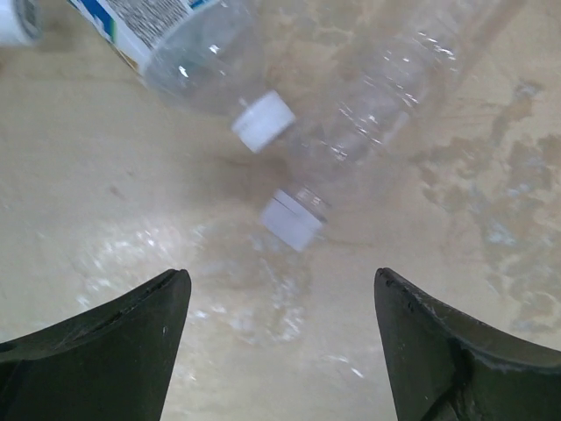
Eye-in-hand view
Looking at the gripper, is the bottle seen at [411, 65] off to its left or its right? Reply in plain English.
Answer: In this image, the bottle seen at [411, 65] sits on the gripper's right.
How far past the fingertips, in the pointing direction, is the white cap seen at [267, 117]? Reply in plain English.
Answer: The white cap seen at [267, 117] lies ahead of the gripper tips, along the gripper axis, by 7.9 centimeters.
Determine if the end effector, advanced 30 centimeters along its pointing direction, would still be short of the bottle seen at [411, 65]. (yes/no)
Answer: No.
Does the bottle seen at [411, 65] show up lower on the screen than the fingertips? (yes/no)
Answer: No.
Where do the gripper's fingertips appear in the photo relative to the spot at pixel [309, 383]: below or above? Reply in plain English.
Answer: In the photo, the gripper's fingertips are above the spot at pixel [309, 383].
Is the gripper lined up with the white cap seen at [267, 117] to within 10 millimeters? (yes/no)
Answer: No.
